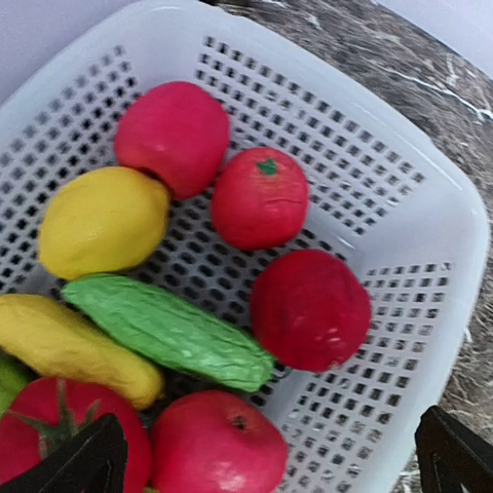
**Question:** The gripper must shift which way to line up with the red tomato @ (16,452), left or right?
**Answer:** Left.

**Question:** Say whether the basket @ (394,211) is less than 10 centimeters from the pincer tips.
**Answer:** No.

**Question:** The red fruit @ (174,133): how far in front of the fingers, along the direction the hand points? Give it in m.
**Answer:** 0.136 meters.

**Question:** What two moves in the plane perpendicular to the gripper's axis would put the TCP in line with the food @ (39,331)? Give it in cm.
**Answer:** 12.8 centimeters left, 2.3 centimeters down.

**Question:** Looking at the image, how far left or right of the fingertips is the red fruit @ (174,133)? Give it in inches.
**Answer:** 2.1 inches left.

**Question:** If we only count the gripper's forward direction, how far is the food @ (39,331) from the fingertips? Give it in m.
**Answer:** 0.069 meters.

